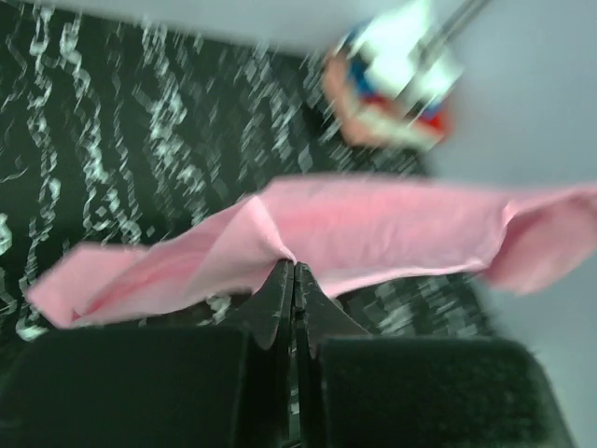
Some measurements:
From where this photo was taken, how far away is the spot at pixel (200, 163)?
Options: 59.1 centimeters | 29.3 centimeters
59.1 centimeters
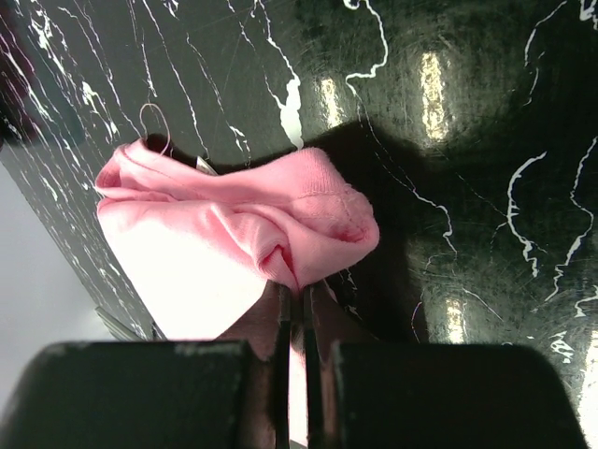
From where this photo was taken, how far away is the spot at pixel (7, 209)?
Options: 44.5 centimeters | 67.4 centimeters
67.4 centimeters
